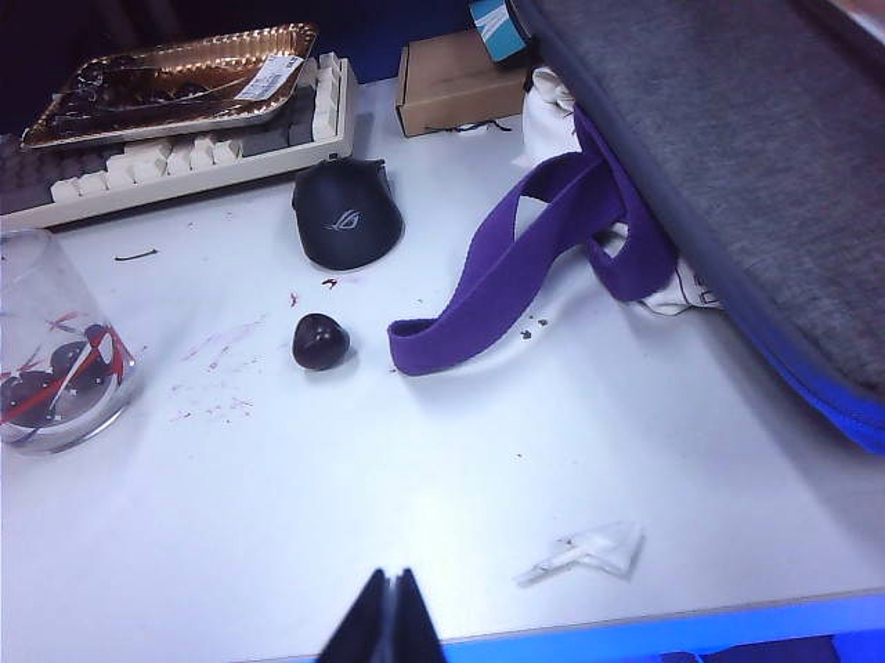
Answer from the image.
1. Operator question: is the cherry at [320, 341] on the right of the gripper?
No.
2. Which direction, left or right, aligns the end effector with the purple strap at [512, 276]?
Right for the purple strap at [512, 276].
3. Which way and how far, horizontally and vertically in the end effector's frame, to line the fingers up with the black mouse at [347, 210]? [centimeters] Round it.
The in-plane displacement from the gripper axis to the black mouse at [347, 210] amounts to 6 centimeters left and 6 centimeters down.
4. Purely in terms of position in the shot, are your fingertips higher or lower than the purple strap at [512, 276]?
The fingertips are lower in the shot.
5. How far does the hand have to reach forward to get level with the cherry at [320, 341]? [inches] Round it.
8 inches or so.
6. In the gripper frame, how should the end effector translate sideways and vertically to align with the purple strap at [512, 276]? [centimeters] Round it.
It's 3 centimeters right and 5 centimeters down in the gripper's frame.
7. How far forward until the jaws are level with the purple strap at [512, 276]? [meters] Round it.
Around 0.20 meters forward.
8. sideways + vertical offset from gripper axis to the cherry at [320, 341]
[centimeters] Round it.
The in-plane displacement from the gripper axis to the cherry at [320, 341] amounts to 6 centimeters left and 9 centimeters down.
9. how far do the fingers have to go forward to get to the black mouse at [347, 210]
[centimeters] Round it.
31 centimeters.
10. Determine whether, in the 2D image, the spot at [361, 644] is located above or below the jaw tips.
The spot at [361, 644] appears below the jaw tips in the 2D image.
